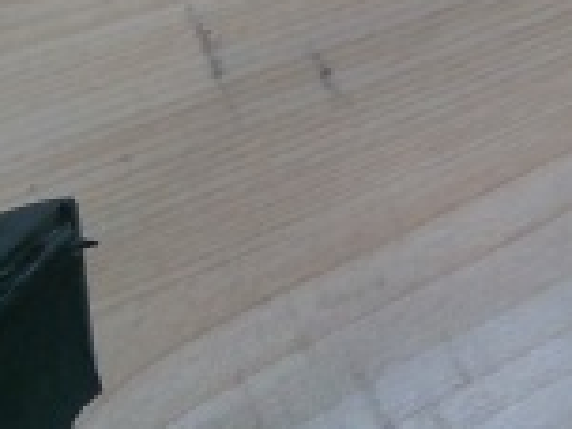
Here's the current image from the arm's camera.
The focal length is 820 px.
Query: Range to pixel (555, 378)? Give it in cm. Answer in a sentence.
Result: I'd estimate 13.8 centimeters.
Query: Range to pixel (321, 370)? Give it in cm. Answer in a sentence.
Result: I'd estimate 14.4 centimeters.
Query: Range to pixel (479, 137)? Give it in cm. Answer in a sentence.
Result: I'd estimate 16.3 centimeters.
